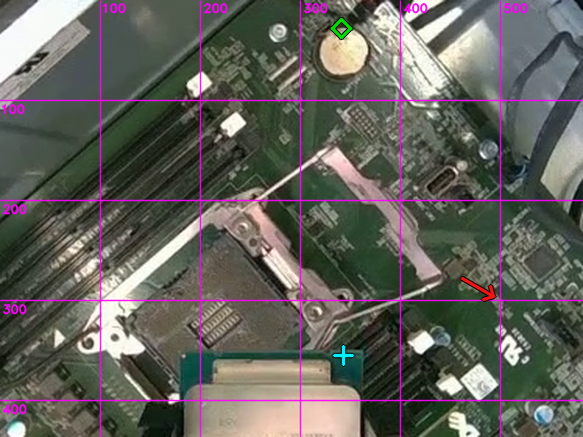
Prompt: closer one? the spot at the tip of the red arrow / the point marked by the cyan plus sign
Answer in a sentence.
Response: That's the point marked by the cyan plus sign.

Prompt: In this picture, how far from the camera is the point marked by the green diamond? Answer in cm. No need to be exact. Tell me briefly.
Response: Roughly 25cm.

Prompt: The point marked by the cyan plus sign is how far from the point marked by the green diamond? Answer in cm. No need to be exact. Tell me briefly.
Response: Approximately 15cm.

